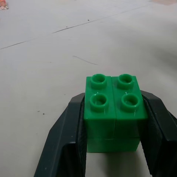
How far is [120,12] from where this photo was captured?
0.303 metres

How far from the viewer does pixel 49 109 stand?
11.3cm

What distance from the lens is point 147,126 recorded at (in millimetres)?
70

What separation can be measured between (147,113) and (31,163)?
7.0 centimetres

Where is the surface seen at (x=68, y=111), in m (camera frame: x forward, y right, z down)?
(0.073, -0.010, 0.011)

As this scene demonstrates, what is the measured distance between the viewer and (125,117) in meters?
0.068

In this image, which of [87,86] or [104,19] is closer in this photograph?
[87,86]

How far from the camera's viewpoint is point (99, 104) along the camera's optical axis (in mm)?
75

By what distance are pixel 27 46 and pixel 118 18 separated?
0.590ft

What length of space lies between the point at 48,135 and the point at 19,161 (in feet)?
0.125

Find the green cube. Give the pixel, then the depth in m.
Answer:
[113, 110], 0.071 m

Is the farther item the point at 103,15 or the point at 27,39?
the point at 103,15

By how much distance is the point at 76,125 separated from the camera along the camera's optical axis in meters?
0.064

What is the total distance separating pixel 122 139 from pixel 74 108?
0.111ft

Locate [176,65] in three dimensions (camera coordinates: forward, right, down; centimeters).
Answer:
(16.1, 10.3, -2.7)

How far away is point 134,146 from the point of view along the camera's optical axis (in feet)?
0.276

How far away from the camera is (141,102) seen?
7.6cm

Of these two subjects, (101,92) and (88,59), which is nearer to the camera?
(101,92)
